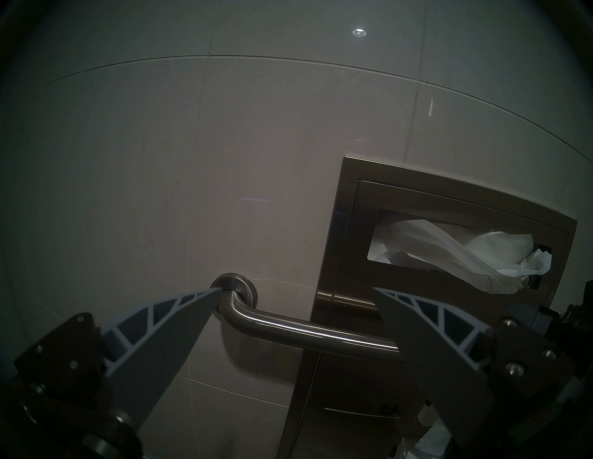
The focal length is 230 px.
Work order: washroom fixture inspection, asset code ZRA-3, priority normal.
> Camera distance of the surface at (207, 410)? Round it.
45 centimeters.
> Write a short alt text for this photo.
An open robot gripper faces a tiled wall with a metal rail and a paper dispenser.
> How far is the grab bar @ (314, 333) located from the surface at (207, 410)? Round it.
39 centimeters.
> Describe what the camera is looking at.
The view shows a tiled wall in dim light, with a curved metal bar fixed to it and a metal panel holding crumpled white paper in an opening. Two grey gripper fingers with dark mounts reach in from the lower left and lower right, with nothing held between them.
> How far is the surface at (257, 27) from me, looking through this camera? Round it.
27 centimeters.
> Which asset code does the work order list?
ZRA-3
